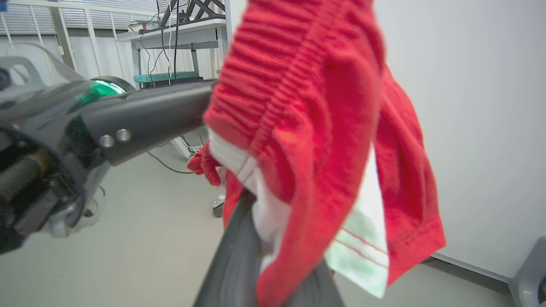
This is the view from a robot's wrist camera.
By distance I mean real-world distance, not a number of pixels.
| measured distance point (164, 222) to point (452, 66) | 106.9 centimetres. |
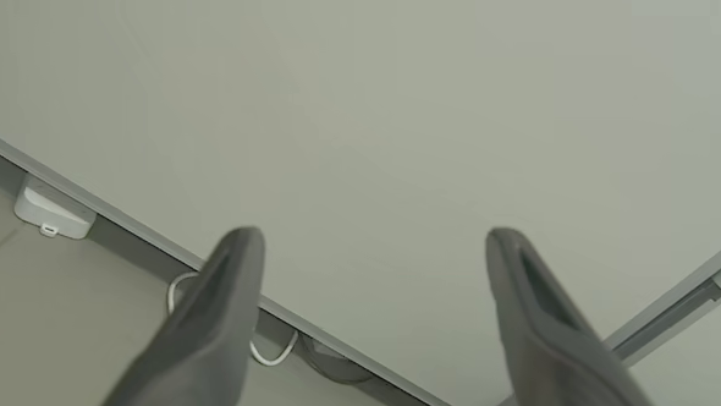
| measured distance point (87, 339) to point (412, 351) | 44.0 centimetres. |
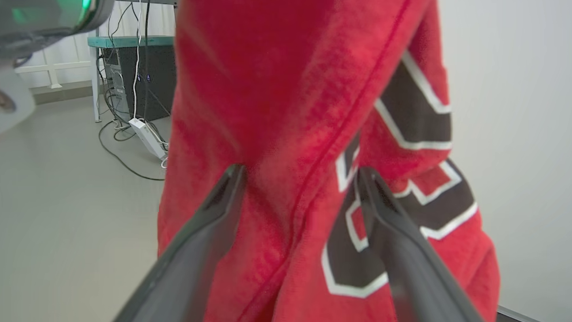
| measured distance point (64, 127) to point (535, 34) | 219.9 centimetres. |
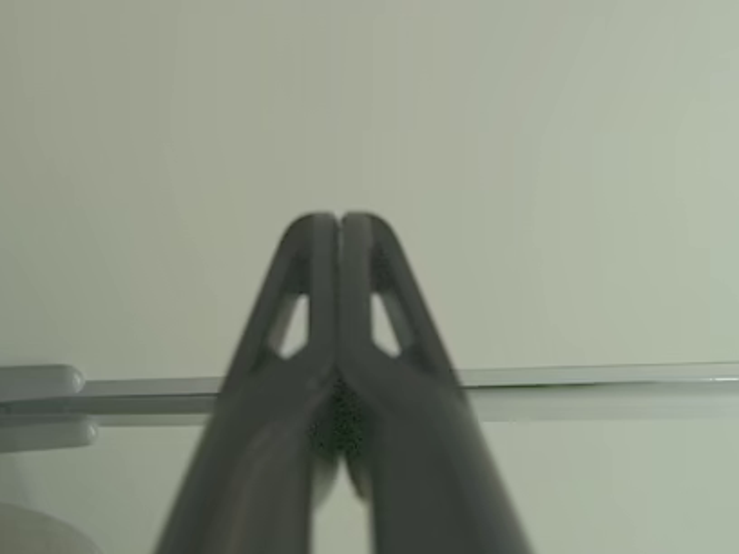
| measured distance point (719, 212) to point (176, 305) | 52.6 centimetres. |
